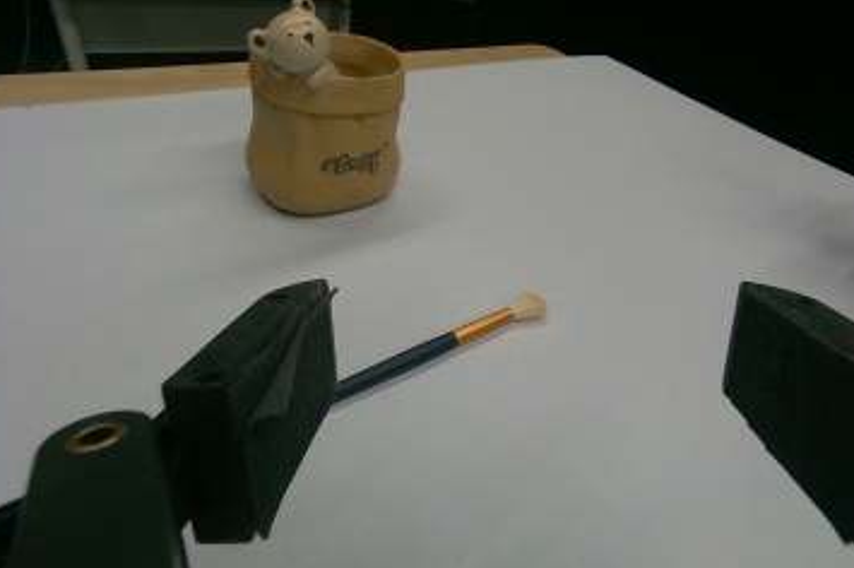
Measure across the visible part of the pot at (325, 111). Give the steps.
True size ≈ 9.1 cm
Edge pixels: (323, 213), (327, 33)
Apparent size = √((327 - 323)² + (213 - 33)²) = 180 px
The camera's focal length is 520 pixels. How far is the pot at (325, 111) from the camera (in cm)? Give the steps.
Depth = focal length × true size / apparent size = 520 × 9.1 / 180 = 26.3 cm
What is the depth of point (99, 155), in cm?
29.4
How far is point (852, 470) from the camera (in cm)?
7.1
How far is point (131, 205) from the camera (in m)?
0.266
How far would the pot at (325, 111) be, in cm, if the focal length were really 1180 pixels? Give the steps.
Depth = focal length × true size / apparent size = 1180 × 9.1 / 180 = 59.7 cm
